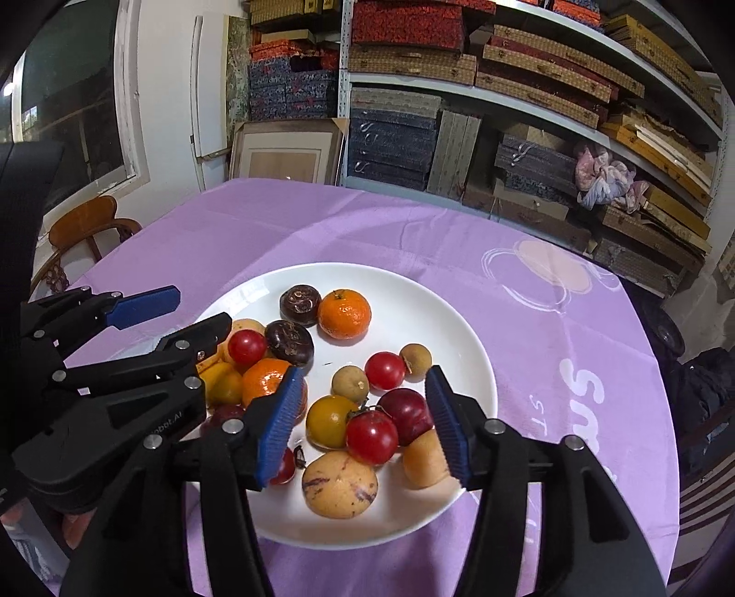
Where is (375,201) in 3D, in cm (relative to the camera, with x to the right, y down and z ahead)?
(2.5, -19.4, 51.9)

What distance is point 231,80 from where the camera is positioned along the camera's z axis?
1.038 meters

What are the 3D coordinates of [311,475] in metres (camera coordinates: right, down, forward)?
(-0.030, 0.100, 0.139)

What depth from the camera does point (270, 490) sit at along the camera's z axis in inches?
6.01

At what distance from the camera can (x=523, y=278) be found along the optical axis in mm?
367

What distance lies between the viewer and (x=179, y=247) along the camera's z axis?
38.6 cm

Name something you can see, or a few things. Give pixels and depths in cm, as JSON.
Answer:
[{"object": "white plate", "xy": [460, 322], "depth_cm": 24.4}]

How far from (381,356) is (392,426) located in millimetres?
70

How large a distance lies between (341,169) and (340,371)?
1192 mm

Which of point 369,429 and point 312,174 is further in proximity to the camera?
point 312,174

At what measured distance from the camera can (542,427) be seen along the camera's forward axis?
0.650 feet

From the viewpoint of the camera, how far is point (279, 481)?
0.148 m

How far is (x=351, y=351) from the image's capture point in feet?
0.821

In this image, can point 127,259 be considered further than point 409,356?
Yes

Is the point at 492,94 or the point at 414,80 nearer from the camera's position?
the point at 492,94

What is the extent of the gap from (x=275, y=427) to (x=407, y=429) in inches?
4.16

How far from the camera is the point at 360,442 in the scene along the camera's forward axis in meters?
0.145

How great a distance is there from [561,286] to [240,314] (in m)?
0.444
